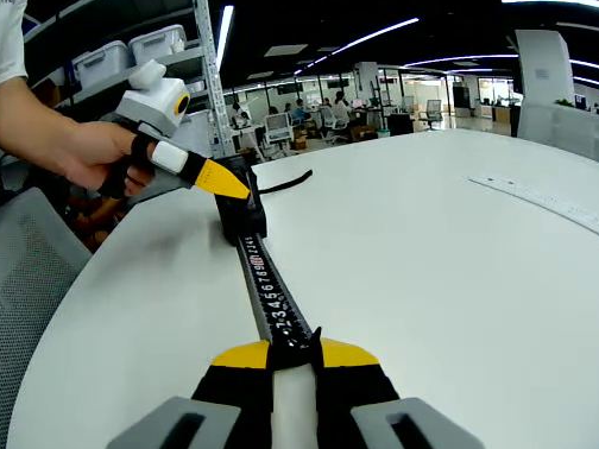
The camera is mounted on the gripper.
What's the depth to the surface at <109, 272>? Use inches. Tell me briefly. In camera coordinates, the surface at <109, 272> has a depth of 9.4 in.
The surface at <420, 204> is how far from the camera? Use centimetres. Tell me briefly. In this image, the depth of the surface at <420, 204> is roughly 26.2 cm.
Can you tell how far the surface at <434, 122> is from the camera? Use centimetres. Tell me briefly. The depth of the surface at <434, 122> is 461.7 cm.
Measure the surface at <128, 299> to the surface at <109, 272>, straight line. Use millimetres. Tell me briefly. As the crow flies, the surface at <128, 299> to the surface at <109, 272> is 91 mm.
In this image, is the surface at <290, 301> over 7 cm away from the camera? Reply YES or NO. YES
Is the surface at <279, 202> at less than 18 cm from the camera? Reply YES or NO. NO
